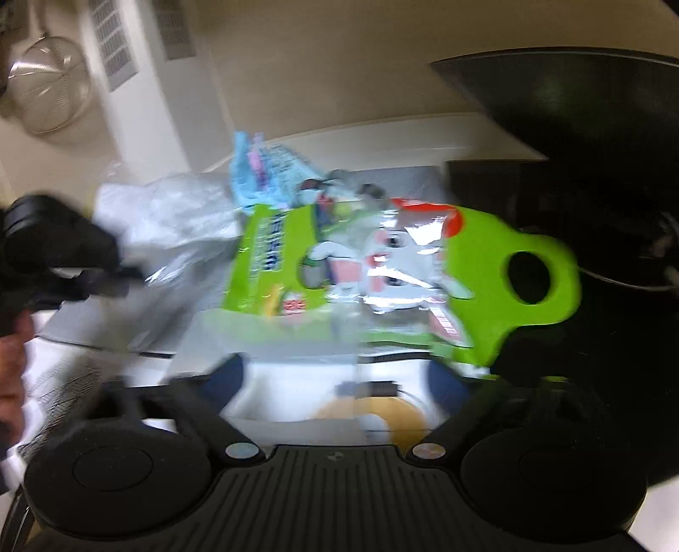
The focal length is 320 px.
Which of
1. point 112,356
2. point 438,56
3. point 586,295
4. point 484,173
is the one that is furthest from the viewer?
point 438,56

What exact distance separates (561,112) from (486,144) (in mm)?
322

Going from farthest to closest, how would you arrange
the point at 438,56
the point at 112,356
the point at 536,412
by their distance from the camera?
the point at 438,56 > the point at 112,356 > the point at 536,412

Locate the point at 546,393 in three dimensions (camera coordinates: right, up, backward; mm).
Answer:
(60, -32, -74)

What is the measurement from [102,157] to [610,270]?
64.6 centimetres

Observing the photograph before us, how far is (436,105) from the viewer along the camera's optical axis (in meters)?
0.417

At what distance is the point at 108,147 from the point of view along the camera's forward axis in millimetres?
392

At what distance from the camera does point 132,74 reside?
0.326m

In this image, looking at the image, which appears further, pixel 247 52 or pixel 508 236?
pixel 247 52

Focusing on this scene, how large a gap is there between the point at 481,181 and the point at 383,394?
0.848 ft

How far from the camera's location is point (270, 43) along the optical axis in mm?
399

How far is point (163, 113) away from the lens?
1.206 feet

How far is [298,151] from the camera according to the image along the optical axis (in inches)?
19.67

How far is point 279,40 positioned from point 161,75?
195 mm

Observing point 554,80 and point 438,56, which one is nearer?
point 554,80

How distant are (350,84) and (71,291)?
461mm

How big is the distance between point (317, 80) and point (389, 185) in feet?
0.857

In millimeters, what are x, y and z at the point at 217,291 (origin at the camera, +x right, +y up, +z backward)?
(-98, -6, -241)

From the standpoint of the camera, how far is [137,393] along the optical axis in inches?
2.92

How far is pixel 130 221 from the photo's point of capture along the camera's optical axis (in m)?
0.208

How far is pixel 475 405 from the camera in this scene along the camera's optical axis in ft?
0.242

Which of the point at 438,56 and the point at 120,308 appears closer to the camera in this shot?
the point at 120,308

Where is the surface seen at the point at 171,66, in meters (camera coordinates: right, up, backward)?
(-0.260, 0.336, -0.351)
